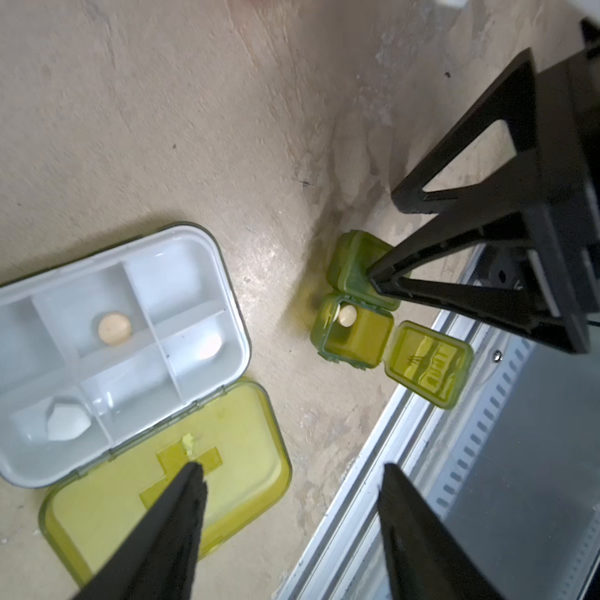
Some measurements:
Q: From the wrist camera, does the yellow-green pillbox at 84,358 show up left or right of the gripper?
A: Confirmed: left.
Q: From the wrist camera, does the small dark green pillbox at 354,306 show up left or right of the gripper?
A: Confirmed: right.
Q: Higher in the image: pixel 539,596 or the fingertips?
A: In the image, the fingertips appear higher than pixel 539,596.
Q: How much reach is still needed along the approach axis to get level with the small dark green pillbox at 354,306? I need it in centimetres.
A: It's 8.2 cm.
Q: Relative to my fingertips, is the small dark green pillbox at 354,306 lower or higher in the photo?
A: The small dark green pillbox at 354,306 is higher in the photo.
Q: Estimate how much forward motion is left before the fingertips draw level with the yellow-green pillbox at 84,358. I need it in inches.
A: Approximately 1.5 in.
